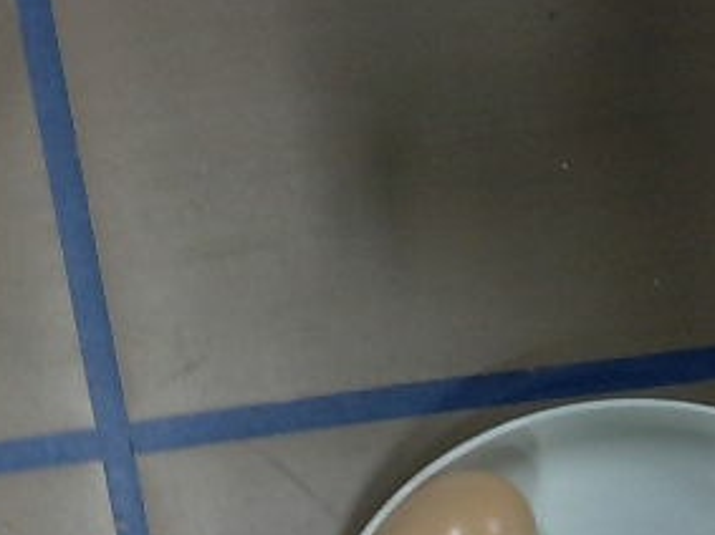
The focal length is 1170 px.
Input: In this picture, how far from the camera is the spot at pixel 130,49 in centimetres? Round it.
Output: About 32 centimeters
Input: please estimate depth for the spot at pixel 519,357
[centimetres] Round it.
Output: About 33 centimeters
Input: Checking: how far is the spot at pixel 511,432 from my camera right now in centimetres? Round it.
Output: About 32 centimeters
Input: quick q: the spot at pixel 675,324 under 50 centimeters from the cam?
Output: Yes
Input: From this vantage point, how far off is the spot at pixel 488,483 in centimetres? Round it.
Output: About 31 centimeters
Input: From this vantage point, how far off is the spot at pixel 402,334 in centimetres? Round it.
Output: About 33 centimeters
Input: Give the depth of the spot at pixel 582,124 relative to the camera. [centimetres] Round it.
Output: About 32 centimeters
